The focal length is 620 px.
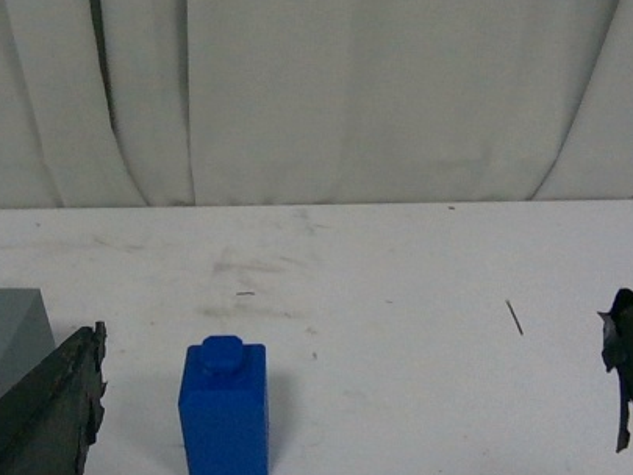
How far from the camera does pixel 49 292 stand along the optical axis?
0.507 metres

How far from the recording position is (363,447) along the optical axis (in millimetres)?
393

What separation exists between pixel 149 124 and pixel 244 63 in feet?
0.342

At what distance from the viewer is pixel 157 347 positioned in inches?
18.12

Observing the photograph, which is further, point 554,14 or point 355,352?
point 554,14

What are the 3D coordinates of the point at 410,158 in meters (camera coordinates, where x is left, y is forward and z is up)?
(-0.088, 0.591, 0.075)

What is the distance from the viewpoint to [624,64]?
52.5 cm

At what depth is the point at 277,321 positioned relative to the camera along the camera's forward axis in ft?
1.599

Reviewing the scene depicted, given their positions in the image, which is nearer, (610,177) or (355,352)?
(355,352)

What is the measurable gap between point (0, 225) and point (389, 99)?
390 mm

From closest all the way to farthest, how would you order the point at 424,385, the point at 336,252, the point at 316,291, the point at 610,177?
the point at 424,385, the point at 316,291, the point at 336,252, the point at 610,177

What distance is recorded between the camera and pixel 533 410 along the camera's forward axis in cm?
42.3

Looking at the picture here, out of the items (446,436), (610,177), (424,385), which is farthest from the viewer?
(610,177)

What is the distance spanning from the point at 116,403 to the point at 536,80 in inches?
16.74

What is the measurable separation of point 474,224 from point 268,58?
25.5cm

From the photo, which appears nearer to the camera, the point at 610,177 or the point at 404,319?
the point at 404,319

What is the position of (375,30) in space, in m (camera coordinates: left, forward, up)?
(-0.048, 0.495, 0.168)

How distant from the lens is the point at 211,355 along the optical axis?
330 millimetres

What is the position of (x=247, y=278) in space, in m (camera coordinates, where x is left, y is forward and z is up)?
(0.059, 0.529, -0.034)

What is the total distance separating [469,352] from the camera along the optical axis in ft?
1.523

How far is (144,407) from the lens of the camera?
0.414 m

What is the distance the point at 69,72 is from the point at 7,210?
196mm

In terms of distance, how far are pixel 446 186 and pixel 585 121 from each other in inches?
5.41
